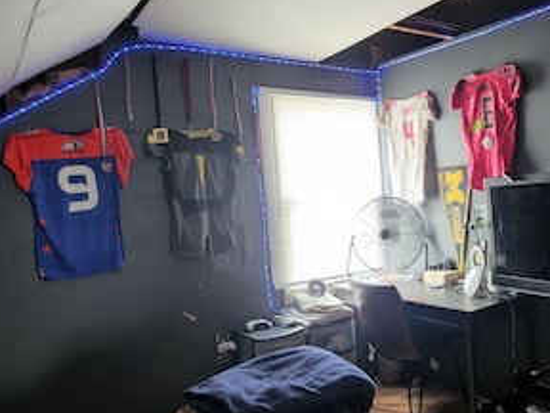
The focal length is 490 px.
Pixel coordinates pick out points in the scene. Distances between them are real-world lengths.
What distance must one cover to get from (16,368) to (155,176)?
3.92ft

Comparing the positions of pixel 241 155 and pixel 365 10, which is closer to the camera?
pixel 365 10

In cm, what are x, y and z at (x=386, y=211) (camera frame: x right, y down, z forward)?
(80, 3, 332)

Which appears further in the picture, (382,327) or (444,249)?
(444,249)

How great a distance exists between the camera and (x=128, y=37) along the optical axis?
3000 mm

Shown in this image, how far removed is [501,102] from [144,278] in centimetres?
233

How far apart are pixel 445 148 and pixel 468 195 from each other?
387 mm

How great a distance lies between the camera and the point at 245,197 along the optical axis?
10.9 ft

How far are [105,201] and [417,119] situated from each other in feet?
6.68

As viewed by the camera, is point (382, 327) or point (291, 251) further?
point (291, 251)

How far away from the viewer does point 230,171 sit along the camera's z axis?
321 cm

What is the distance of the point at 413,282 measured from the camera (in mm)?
3206

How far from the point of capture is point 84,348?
2.84 meters

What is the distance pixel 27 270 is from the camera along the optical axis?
9.01 ft

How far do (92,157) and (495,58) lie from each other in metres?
2.39

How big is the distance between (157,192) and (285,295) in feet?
3.59

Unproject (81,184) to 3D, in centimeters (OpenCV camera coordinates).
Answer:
(-99, -11, 286)

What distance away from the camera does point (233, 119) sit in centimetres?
331

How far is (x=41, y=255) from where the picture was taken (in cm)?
276

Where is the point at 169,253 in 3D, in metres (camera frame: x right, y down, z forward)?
(-0.59, 0.28, 3.08)

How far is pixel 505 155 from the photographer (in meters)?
2.73
